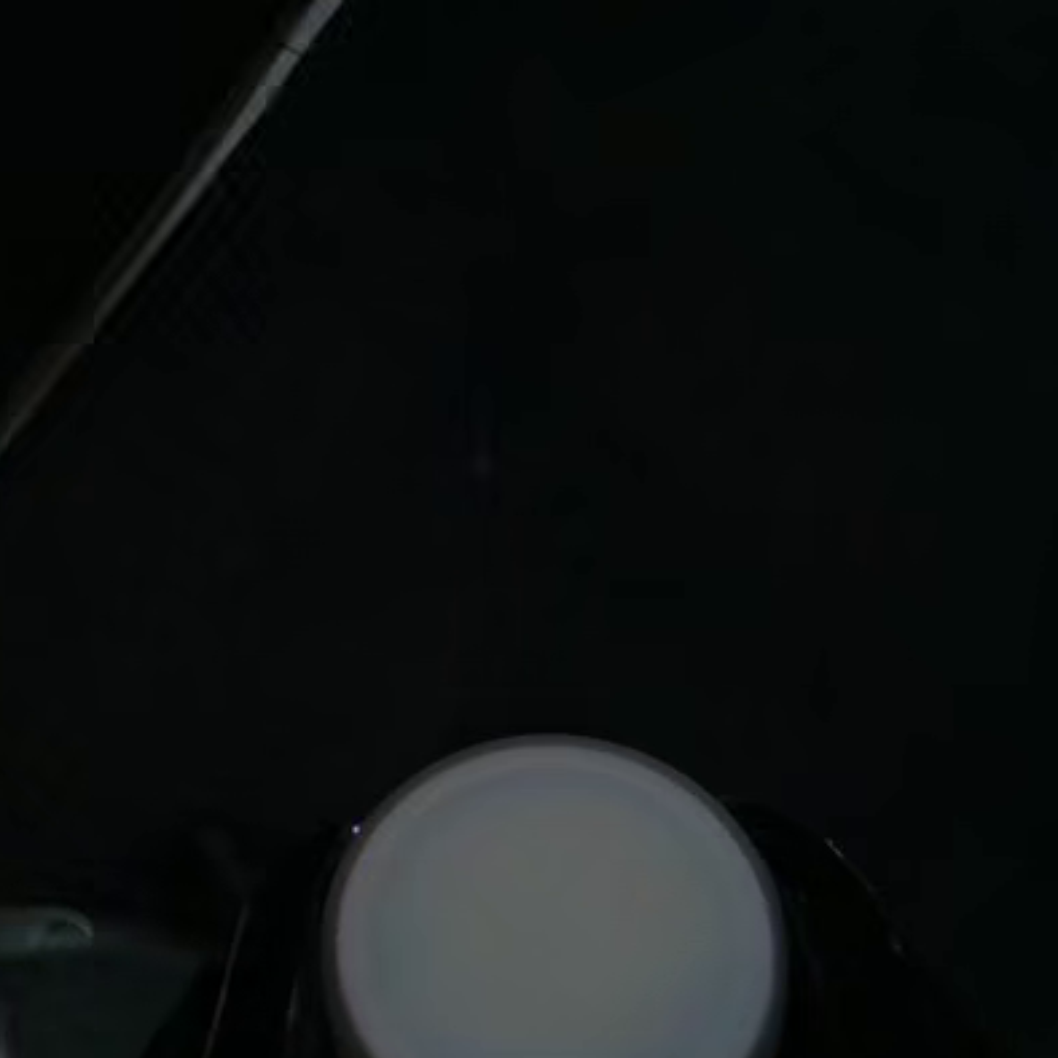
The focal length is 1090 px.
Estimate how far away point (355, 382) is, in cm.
69.8
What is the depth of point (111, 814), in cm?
64.3
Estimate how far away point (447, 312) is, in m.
0.707
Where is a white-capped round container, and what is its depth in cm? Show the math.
Pixel: (554, 938)
Opposite edges: (328, 1002), (780, 1002)
Size in the image = 780 - 328 = 452 px
Real size ≈ 3.1 cm
Distance from the camera = focal length × real size / size in the image = 1090 × 3.1 / 452 = 7.5 cm
